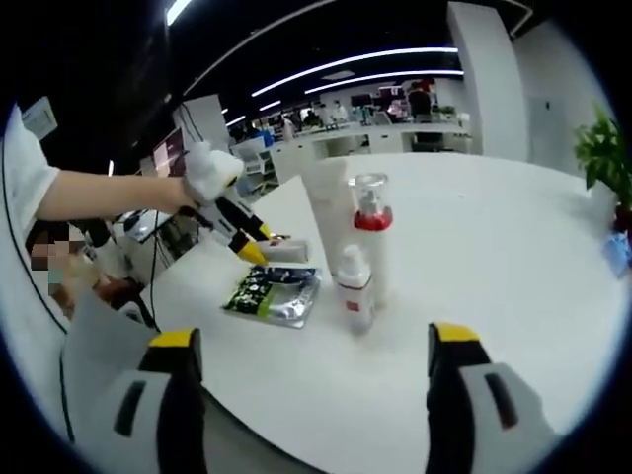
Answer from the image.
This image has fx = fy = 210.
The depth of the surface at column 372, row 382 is 17.1 cm.
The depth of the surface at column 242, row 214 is 32.2 cm.
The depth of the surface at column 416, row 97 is 287.3 cm.
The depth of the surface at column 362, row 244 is 21.7 cm.
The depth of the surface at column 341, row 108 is 456.7 cm.
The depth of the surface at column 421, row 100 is 283.5 cm.
